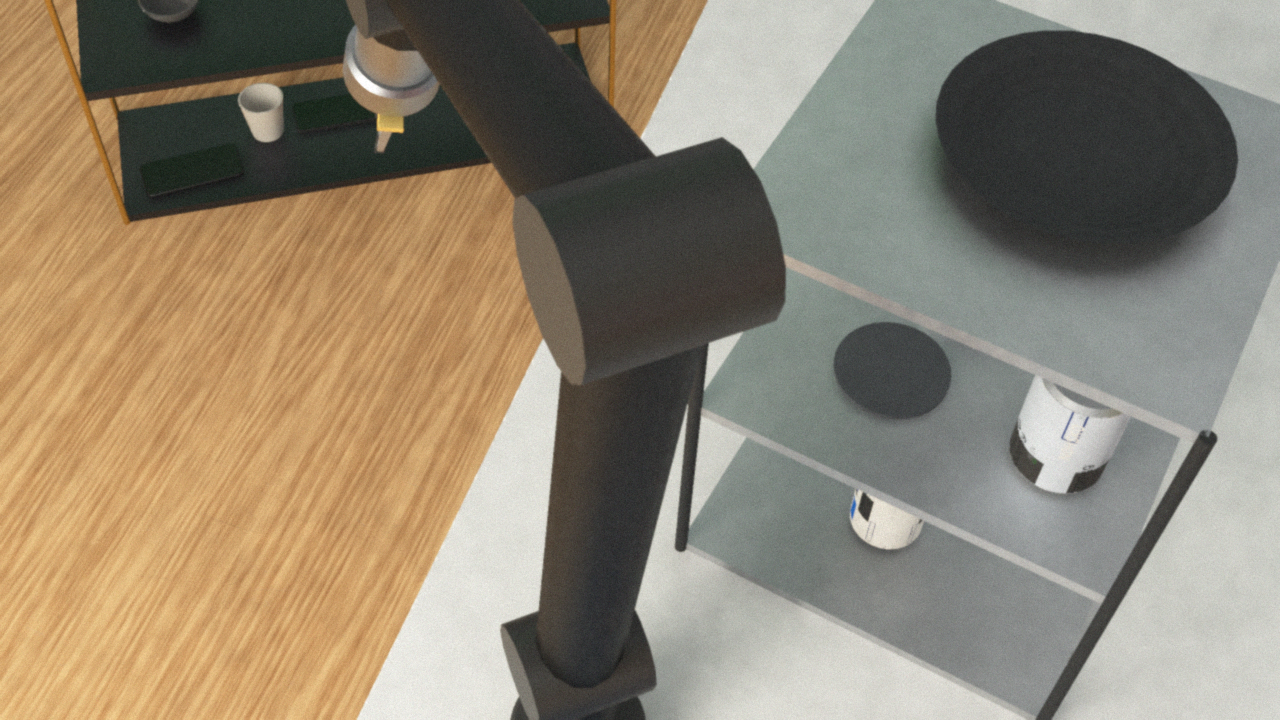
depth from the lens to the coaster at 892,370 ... 123 cm
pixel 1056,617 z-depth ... 134 cm
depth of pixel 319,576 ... 212 cm
